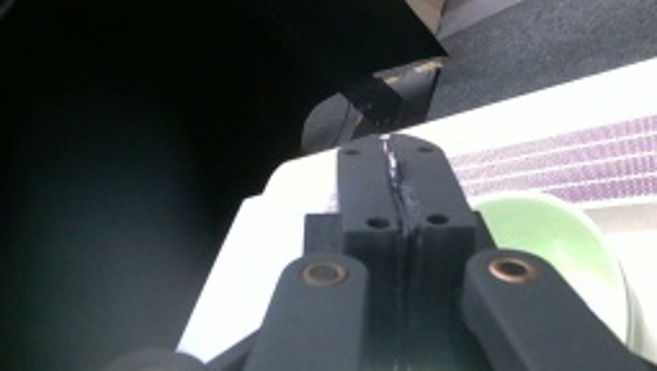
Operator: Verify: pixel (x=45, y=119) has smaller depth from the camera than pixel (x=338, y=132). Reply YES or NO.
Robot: YES
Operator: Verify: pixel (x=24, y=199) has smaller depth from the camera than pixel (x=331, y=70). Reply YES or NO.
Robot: YES
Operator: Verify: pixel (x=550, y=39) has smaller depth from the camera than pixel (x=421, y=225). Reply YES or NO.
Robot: NO
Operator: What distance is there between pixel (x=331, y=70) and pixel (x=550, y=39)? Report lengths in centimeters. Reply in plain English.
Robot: The straight-line distance between pixel (x=331, y=70) and pixel (x=550, y=39) is 60 cm.
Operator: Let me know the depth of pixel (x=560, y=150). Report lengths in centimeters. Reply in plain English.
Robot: Measured from the camera, pixel (x=560, y=150) is 33 cm away.
